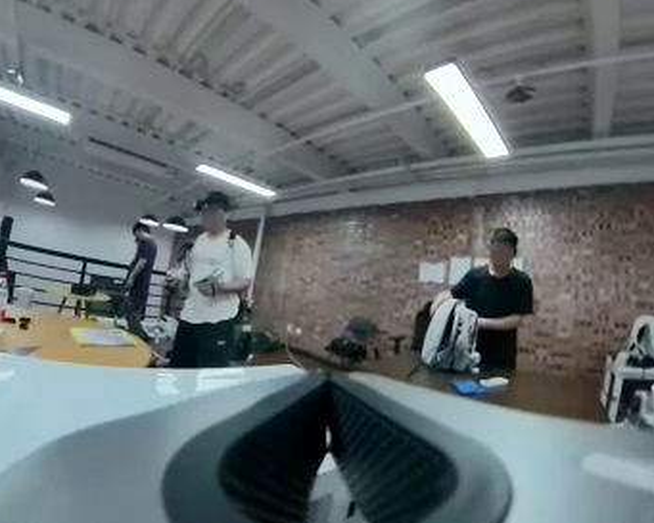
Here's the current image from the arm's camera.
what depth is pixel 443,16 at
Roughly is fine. 1.5 m
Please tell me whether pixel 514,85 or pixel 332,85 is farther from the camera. Pixel 332,85
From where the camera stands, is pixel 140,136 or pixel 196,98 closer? Pixel 196,98
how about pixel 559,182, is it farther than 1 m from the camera Yes
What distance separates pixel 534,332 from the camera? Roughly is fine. 2.4 m
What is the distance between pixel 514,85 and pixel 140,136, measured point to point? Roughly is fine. 4.7 m
